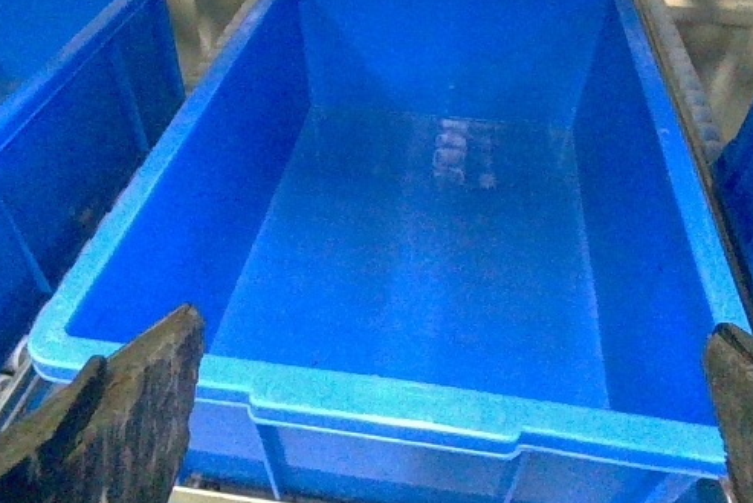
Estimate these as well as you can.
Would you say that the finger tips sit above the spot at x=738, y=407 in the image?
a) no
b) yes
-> b
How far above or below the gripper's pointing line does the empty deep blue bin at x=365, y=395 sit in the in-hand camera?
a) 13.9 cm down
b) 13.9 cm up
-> a
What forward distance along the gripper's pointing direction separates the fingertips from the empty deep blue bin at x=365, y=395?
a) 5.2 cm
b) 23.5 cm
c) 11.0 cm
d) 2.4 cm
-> c
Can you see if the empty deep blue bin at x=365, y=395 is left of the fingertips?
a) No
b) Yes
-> b
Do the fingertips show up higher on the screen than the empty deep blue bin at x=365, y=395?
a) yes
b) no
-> a
